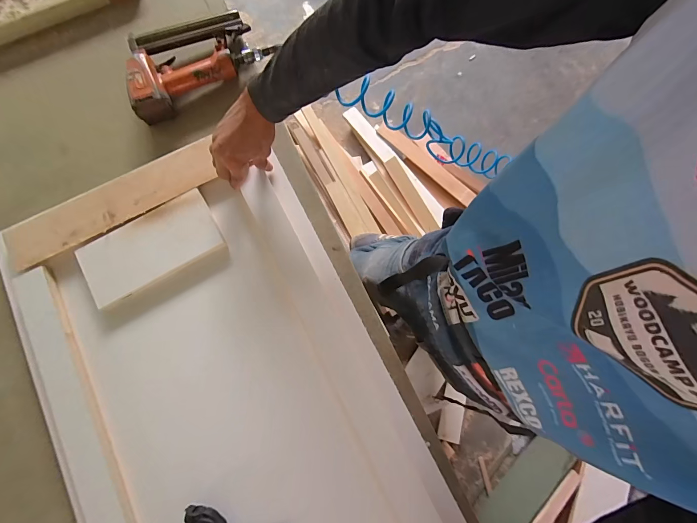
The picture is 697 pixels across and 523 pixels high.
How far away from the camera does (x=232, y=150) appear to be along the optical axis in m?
0.448

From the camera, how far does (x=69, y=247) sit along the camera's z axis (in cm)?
50.8

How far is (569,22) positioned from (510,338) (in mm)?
289

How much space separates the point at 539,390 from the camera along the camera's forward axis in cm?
33.6

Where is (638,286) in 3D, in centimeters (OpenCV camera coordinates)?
(19.3, 1.7, 20.9)

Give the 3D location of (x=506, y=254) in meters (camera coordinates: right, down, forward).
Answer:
(0.160, -0.007, 0.319)

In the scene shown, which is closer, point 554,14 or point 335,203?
point 554,14

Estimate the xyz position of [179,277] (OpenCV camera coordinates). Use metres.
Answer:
(-0.272, 0.025, 0.507)

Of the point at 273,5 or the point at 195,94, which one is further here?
the point at 273,5

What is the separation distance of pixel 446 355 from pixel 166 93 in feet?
2.135

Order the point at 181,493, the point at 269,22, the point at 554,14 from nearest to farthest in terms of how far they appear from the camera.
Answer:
1. the point at 554,14
2. the point at 181,493
3. the point at 269,22

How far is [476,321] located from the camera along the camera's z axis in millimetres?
378

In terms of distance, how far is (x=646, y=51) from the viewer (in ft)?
0.573

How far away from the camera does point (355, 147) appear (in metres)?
1.391

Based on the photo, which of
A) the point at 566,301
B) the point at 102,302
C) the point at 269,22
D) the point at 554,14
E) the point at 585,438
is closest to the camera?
the point at 554,14

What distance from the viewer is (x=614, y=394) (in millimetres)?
273

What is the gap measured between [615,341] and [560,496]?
4.525ft

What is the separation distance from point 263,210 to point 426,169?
98.2 cm

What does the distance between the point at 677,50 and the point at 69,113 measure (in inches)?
32.72

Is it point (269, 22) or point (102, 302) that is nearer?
point (102, 302)

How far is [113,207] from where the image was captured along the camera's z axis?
0.524 meters

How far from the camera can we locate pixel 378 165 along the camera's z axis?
1.352 metres

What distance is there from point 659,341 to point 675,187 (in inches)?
3.87
